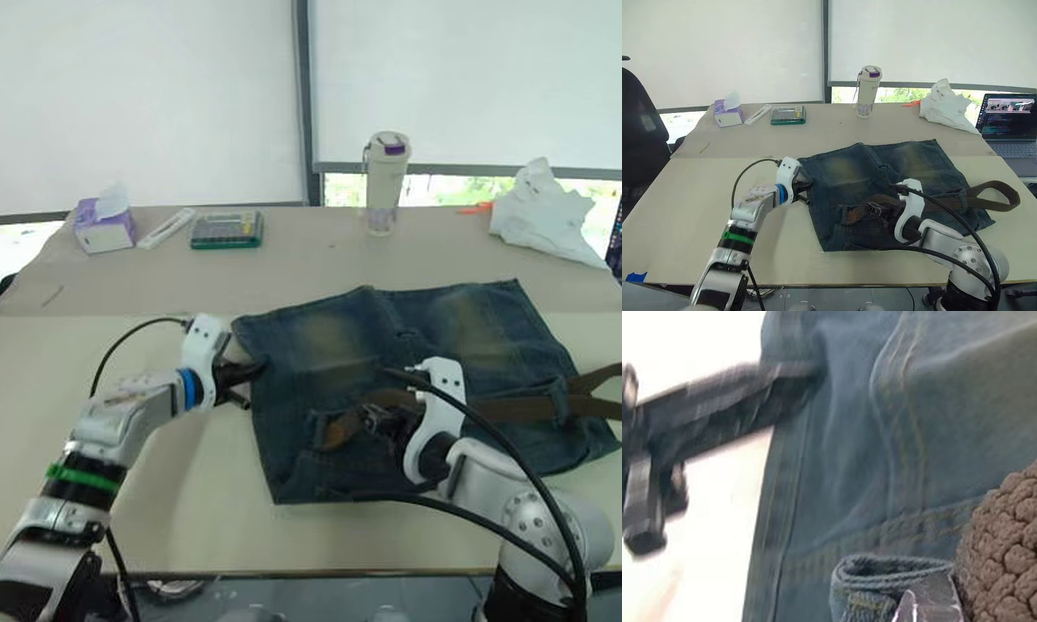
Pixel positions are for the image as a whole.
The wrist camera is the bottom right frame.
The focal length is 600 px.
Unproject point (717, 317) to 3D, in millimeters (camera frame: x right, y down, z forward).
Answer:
(-71, -95, 417)

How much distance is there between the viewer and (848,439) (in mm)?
247

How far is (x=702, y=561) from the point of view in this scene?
0.912 ft

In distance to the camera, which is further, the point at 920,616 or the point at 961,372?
the point at 961,372

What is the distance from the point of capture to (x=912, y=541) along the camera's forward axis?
20.2 centimetres

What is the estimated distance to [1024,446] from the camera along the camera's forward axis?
195 millimetres

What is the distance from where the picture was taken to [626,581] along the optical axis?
1.036 ft

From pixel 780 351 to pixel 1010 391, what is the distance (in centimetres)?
13.9

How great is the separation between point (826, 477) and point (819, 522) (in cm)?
2.0

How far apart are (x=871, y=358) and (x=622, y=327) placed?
0.350 meters

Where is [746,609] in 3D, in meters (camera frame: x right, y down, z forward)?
(-0.033, 0.057, 0.242)

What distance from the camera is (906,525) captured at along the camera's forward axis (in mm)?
209

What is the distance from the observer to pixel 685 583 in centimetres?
27.9

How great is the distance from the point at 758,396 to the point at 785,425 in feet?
0.061

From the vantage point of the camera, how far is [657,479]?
0.257 m

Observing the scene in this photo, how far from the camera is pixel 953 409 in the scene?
0.220 metres

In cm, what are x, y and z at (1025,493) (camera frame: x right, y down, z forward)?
(2.6, 0.3, 7.6)

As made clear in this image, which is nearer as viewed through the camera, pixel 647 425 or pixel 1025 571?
pixel 1025 571

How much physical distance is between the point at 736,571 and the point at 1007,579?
7.93 inches

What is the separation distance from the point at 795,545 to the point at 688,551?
7.2 centimetres

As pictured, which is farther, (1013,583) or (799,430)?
(799,430)
